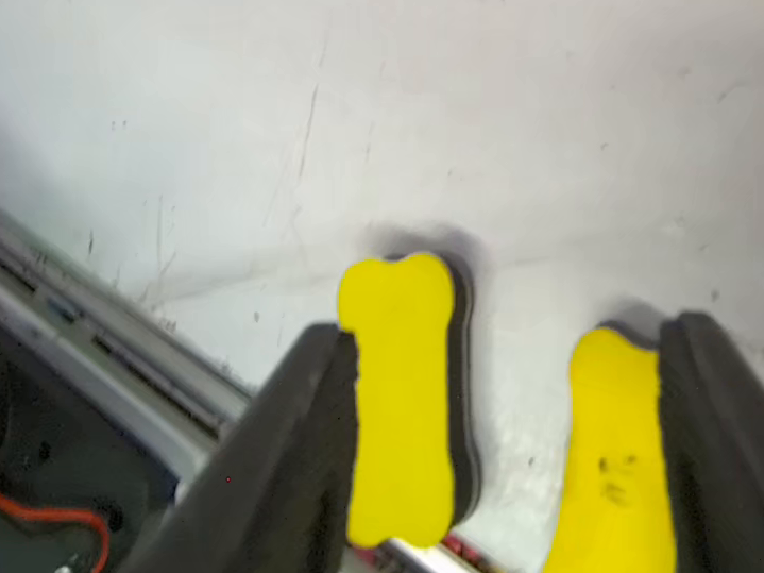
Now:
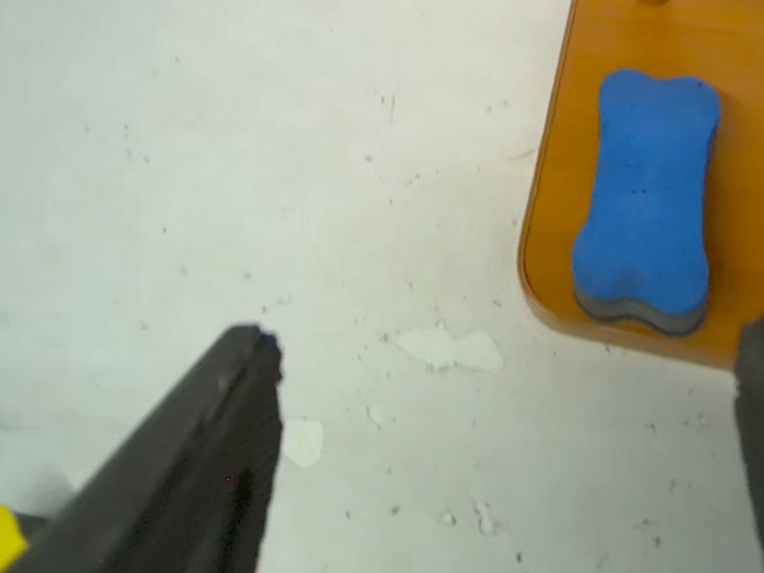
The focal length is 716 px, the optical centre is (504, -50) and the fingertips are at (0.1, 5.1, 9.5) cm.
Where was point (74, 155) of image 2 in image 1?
[424, 13]
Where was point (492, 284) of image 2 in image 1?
out of view
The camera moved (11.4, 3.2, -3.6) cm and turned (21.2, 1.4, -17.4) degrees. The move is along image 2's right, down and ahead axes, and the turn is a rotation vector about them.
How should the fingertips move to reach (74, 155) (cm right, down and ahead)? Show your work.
In image 1: (424, 13)
Lens distortion: small
Corrected for the turn = (424, 13) rotated by (-21.2, -1.4, 17.4) degrees = (337, 265)
Disparity in x = 337 - 74 = 263 px
Pixels from centre = 337 - 504 = -167 px
Depth = (focal length × move right - pixels from centre × move ahead) / disparity = (716 × 11.4 - (-167) × (-3.6)) / 263 = (8162.4 - 601.2) / 263 = 7561.2 / 263 = 28.7 cm
Right of the camera ≈ -17.2 cm
Down from the camera ≈ 7.7 cm
From the fingertips = (right, down, depth) - fingertips = (-17.2, 7.7, 28.7) - (0.1, 5.1, 9.5) = (-17.3, 2.6, 19.2) cm
Between the fingers? no
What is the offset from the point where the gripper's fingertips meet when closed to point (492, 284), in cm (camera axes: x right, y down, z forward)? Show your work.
In image 1: out of view, so can't triangulate
Estimated depth ≈ 22.7 cm
Right of the camera ≈ -0.4 cm
Down from the camera ≈ 9.9 cm
From the fingertips = (right, down, depth) - fingertips = (-0.4, 9.9, 22.7) - (0.1, 5.1, 9.5) = (-0.5, 4.8, 13.2) cm
Between the fingers? no
